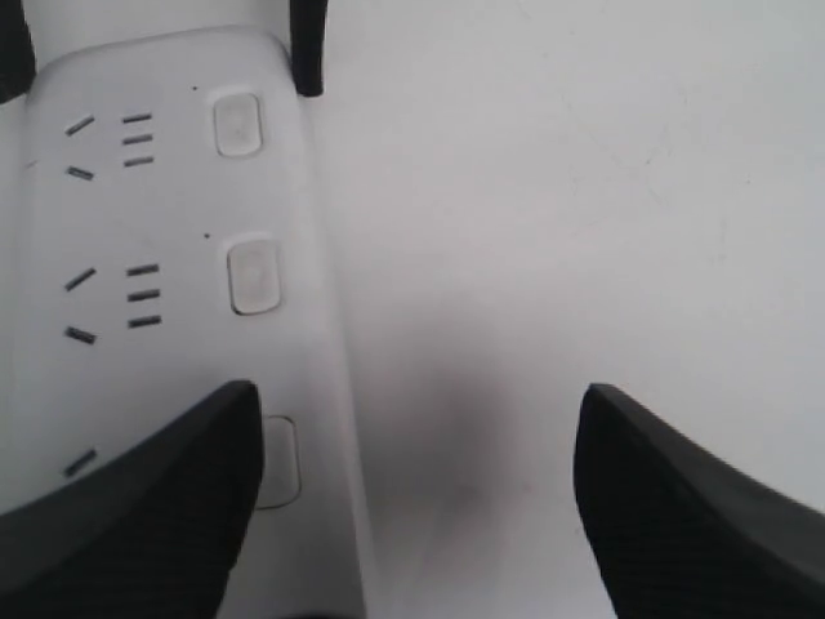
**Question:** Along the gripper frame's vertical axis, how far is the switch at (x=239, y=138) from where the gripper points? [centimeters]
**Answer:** Up 5.1 centimeters

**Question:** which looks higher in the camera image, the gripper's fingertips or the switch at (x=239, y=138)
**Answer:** The switch at (x=239, y=138)

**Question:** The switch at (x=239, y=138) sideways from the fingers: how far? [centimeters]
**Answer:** Left 4.4 centimeters

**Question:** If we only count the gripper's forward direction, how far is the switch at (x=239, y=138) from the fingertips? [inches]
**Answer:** 2.3 inches

